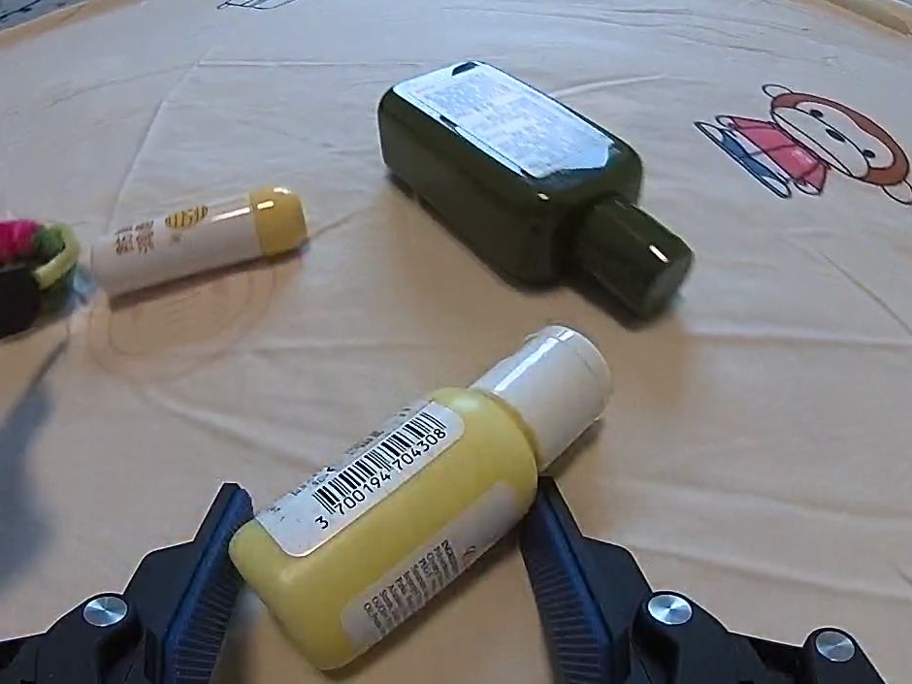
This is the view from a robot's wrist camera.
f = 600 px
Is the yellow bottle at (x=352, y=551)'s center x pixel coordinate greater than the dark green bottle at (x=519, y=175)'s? No.
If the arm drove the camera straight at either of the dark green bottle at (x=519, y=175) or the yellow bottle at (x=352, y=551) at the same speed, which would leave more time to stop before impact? The dark green bottle.
